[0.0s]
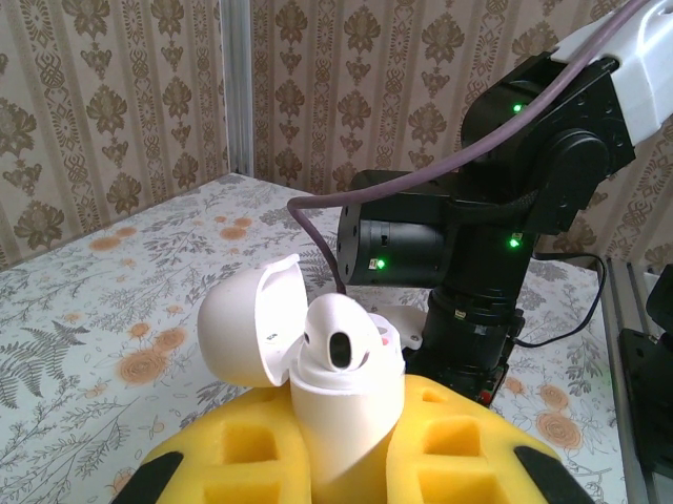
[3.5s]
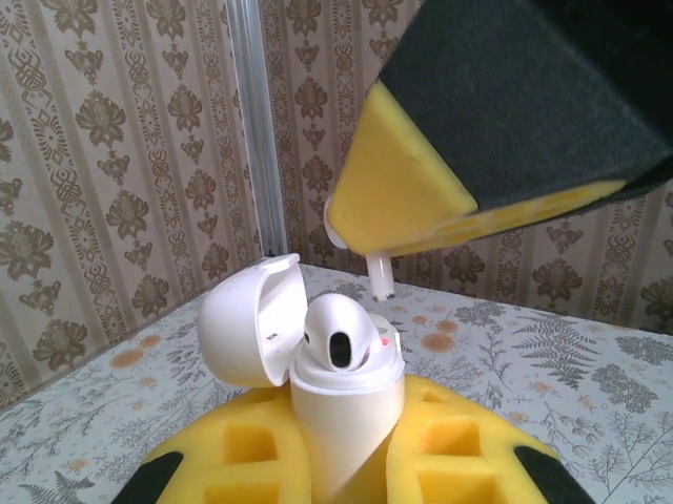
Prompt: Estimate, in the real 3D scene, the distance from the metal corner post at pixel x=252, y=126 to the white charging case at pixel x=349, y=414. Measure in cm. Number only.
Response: 77.5

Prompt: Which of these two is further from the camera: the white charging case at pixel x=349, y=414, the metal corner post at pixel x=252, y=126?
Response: metal corner post

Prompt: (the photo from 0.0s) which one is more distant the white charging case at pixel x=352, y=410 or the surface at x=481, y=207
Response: surface at x=481, y=207

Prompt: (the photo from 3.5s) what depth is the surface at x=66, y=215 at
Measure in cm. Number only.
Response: 52.6

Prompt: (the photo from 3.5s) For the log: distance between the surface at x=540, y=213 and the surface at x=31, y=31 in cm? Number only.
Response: 60.0

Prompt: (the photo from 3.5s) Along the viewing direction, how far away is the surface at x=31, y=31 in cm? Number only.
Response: 46.7

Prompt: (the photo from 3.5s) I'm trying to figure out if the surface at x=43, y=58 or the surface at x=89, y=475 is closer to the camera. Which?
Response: surface at x=89, y=475

